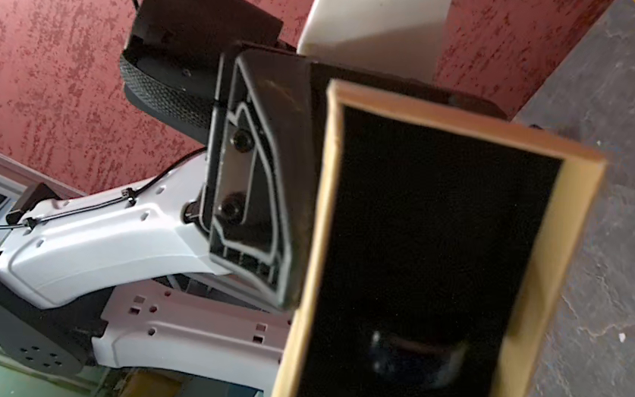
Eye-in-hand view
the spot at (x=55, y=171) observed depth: 30.5 inches
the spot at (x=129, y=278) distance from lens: 13.7 inches
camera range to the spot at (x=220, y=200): 6.6 inches
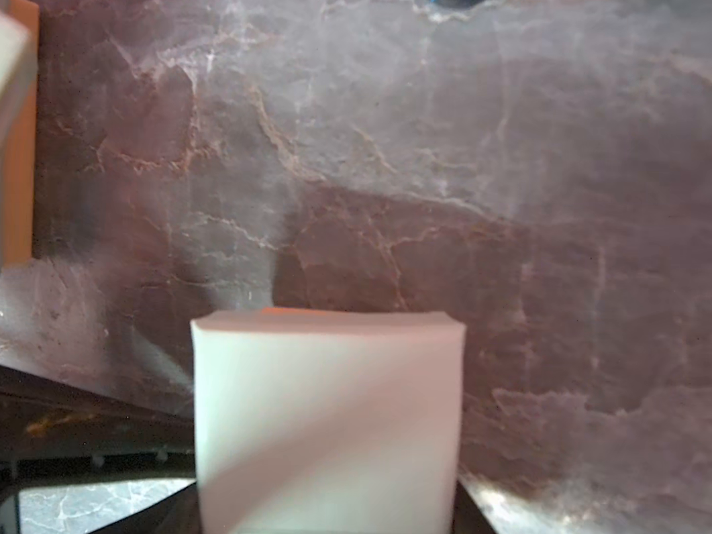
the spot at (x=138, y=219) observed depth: 5.2 inches
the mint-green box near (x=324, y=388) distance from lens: 3.1 inches
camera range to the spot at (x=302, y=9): 4.4 inches
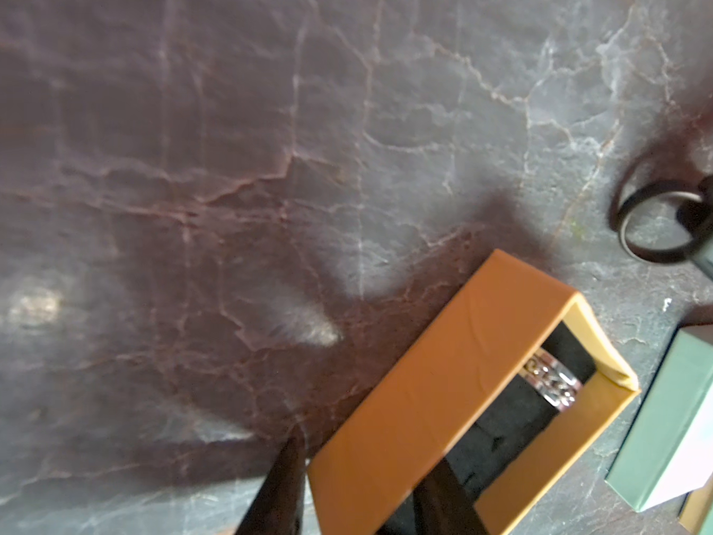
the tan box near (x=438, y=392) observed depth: 3.3 inches
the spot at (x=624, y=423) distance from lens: 6.4 inches
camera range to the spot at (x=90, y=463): 3.1 inches
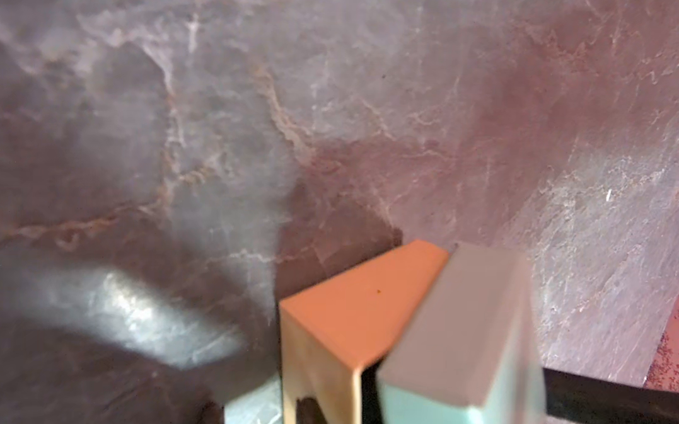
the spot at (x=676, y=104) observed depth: 10.5 inches
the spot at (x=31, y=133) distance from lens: 2.1 inches
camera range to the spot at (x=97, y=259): 2.6 inches
